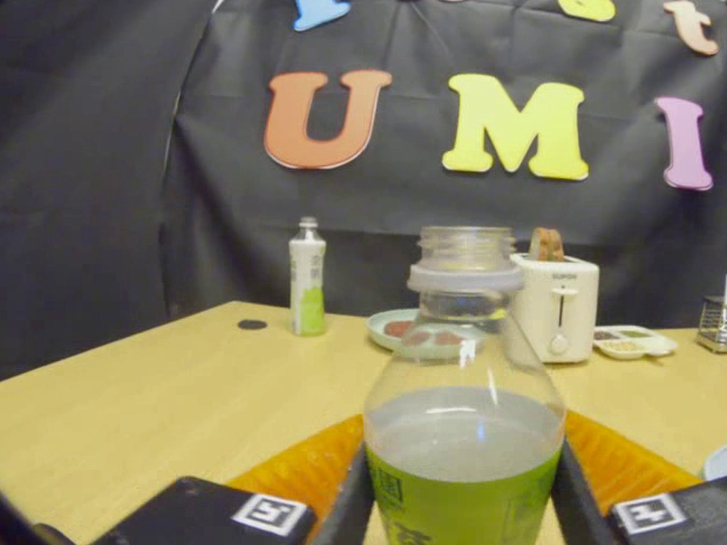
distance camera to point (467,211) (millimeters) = 800
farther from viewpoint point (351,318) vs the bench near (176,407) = point (351,318)
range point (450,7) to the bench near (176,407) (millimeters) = 1149
